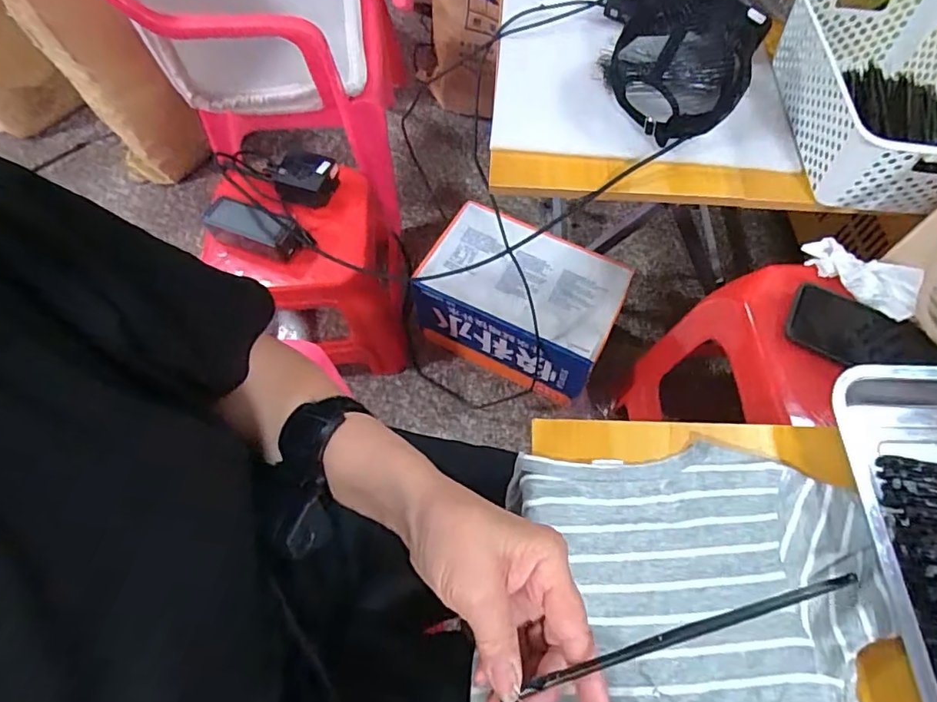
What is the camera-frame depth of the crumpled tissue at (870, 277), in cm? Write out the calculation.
Edge pixels: (801, 250), (919, 293)
True size parallel to the image plane ≈ 14.0 cm
Size in the image = sqrt((919 - 801)^2 + (293 - 250)^2) = 126 px
Focal length ≈ 540 px
Distance from the camera = focal length * true size / size in the image = 540 * 14.0 / 126 = 60.0 cm
